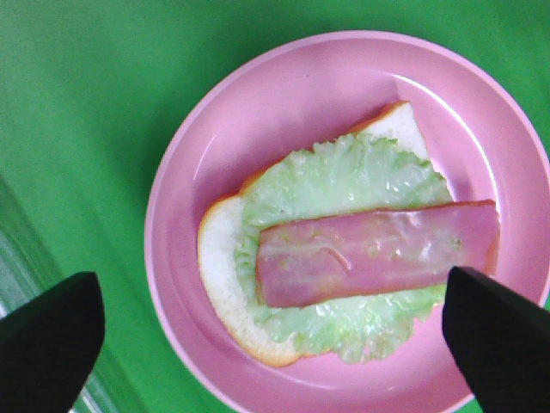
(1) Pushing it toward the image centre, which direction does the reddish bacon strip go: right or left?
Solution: Left.
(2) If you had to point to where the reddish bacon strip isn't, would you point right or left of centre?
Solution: Left.
